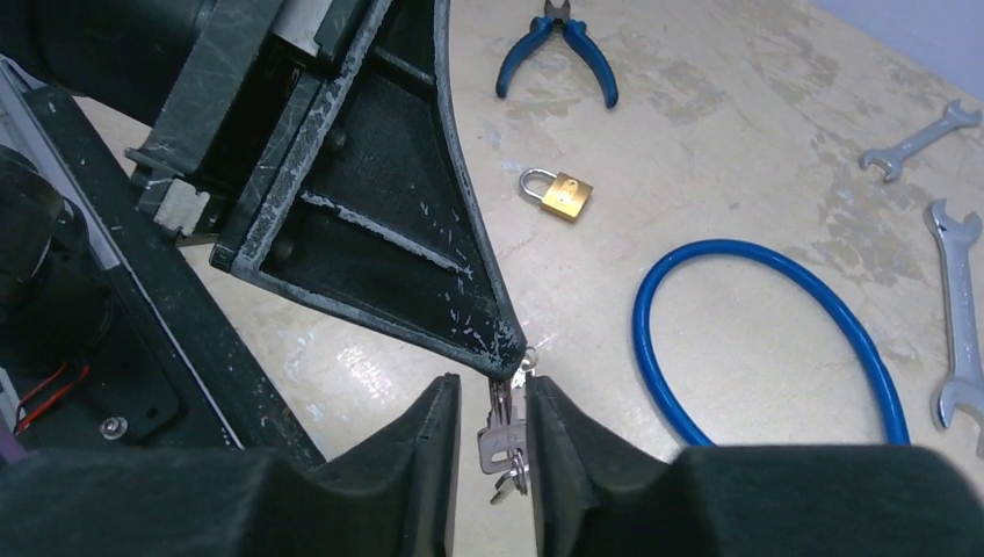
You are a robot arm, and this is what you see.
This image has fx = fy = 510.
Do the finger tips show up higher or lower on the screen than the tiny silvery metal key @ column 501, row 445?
Higher

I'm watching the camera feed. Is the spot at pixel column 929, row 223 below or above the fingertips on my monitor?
Above

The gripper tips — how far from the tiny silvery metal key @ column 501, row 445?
About 2.8 centimeters

